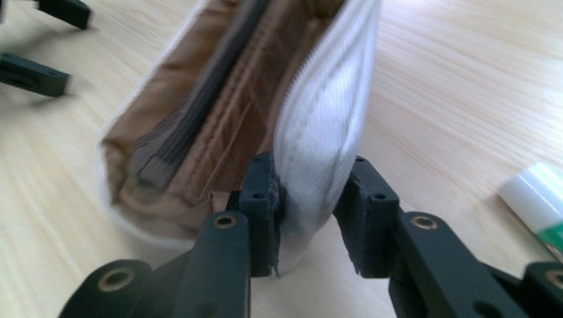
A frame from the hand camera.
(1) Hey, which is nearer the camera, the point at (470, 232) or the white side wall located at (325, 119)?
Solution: white side wall located at (325, 119)
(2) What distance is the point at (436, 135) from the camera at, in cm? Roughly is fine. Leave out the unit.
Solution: 18
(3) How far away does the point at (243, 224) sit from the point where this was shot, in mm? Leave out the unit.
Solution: 69
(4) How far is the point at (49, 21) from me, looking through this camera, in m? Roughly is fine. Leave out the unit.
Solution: 0.30
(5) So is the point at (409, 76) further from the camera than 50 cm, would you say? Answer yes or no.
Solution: no
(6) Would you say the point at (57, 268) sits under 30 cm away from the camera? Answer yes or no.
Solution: yes
